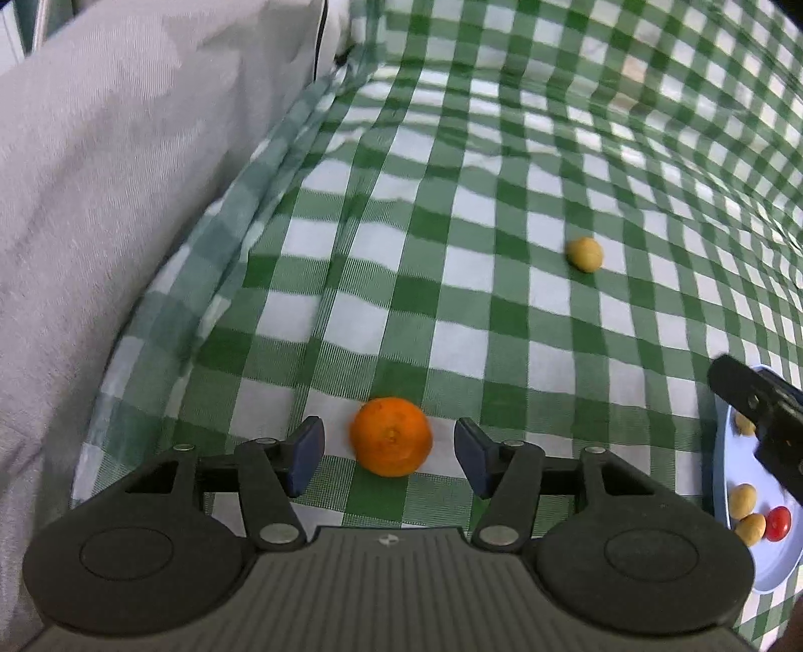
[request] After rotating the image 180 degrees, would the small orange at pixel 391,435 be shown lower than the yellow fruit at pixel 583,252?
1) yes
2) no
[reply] 2
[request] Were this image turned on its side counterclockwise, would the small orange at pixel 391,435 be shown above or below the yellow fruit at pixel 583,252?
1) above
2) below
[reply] 2
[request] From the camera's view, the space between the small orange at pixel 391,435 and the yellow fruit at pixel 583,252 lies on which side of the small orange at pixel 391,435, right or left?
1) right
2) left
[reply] 1
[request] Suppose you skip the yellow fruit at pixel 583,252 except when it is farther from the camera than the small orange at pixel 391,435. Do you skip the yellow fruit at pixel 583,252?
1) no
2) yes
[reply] 1
